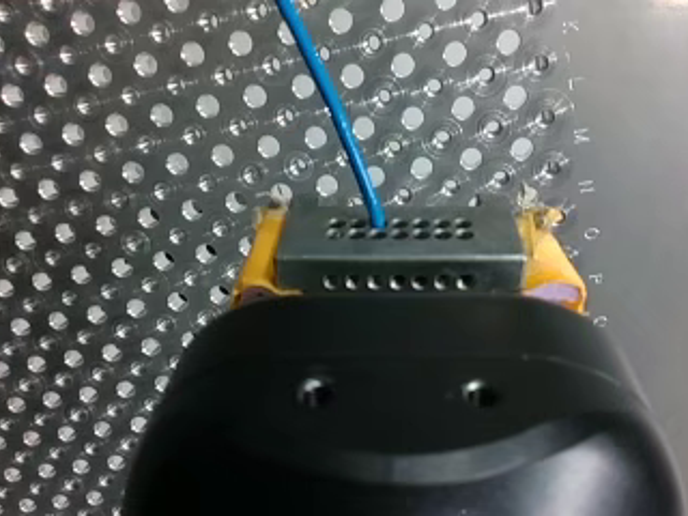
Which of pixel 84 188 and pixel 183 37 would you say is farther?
pixel 84 188

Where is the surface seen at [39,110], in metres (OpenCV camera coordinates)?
(-0.127, -0.062, 0.279)

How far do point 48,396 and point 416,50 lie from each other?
243 mm

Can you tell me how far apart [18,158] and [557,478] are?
0.915ft

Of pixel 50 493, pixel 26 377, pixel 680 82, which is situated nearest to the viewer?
pixel 680 82

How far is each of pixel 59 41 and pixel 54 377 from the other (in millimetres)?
158

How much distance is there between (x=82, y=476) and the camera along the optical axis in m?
0.342

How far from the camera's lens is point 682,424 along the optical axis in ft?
0.930

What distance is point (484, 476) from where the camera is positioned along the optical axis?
0.222 ft

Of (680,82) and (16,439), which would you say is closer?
(680,82)

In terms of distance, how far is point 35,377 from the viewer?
0.325 metres

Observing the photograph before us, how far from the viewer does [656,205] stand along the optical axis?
25.3cm

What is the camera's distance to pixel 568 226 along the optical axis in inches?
10.27

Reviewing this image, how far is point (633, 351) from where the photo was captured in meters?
0.276

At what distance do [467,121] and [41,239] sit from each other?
7.67 inches

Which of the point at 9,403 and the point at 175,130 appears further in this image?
the point at 9,403

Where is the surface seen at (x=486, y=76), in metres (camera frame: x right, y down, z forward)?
(0.055, -0.070, 0.248)

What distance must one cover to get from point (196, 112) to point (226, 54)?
0.027 metres

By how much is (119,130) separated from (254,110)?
59 millimetres

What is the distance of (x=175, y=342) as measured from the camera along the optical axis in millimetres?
307

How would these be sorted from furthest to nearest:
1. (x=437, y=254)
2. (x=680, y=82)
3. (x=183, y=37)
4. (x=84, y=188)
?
(x=84, y=188)
(x=183, y=37)
(x=680, y=82)
(x=437, y=254)

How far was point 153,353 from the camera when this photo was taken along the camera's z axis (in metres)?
0.311

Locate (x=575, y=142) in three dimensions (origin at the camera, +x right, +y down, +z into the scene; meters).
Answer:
(0.091, -0.045, 0.249)
